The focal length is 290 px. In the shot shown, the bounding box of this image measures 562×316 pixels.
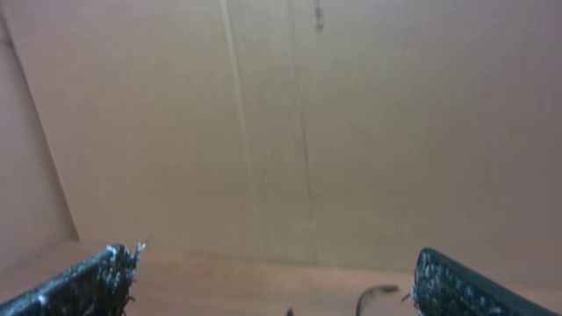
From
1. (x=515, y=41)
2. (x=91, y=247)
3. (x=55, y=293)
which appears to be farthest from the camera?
(x=91, y=247)

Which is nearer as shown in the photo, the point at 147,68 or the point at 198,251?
the point at 147,68

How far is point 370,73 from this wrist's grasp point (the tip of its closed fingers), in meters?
0.490

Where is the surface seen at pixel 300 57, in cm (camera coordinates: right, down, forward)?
(4.3, -19.1, 54.9)

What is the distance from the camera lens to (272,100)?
23.42 inches

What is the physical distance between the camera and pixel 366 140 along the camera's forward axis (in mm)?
555

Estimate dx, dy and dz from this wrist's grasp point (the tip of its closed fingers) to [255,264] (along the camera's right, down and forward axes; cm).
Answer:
(-5.6, 23.7, 61.9)

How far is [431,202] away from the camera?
550 millimetres

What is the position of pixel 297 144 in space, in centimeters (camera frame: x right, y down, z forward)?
(4.0, -2.6, 60.7)

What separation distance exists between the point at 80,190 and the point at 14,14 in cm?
51.8

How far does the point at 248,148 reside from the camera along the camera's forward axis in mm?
648

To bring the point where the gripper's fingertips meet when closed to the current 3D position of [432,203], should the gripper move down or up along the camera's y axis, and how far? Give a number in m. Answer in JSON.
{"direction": "down", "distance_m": 0.056}

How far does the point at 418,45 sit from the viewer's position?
1.566ft

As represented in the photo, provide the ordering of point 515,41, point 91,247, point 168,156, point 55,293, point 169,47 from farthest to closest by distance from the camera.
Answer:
point 91,247 → point 168,156 → point 169,47 → point 515,41 → point 55,293

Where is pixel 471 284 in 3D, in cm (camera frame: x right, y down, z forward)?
(4.7, 3.1, 6.9)

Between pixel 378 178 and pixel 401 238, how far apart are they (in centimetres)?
14.0

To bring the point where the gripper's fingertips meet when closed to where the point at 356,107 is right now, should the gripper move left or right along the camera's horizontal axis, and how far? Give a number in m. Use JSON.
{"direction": "right", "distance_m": 0.148}

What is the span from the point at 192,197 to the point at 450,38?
65.1 centimetres

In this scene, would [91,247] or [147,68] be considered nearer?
[147,68]

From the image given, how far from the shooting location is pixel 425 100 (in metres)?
0.500

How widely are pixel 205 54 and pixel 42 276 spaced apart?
2.585 ft

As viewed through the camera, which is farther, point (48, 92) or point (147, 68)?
point (48, 92)

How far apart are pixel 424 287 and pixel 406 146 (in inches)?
19.27

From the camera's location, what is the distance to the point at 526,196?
0.495 m

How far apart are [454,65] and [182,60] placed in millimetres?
538

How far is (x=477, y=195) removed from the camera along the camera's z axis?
0.520 m

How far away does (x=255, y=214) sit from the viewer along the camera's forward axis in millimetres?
696
